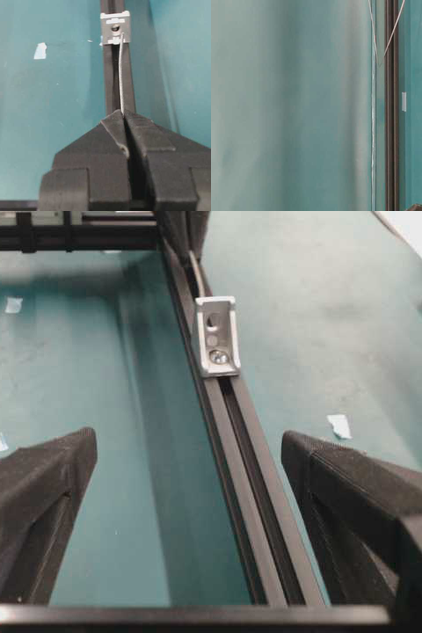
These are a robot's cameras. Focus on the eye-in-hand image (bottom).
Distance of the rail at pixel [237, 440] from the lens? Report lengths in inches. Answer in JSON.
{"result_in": 9.1}

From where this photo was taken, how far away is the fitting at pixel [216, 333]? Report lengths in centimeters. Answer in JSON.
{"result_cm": 26.1}

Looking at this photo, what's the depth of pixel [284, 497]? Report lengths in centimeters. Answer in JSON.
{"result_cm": 20.8}

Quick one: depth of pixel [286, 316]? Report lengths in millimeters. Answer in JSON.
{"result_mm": 369}

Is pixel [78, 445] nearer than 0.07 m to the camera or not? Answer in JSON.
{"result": false}

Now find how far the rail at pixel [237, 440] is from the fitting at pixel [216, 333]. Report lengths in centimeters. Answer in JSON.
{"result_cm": 5.8}

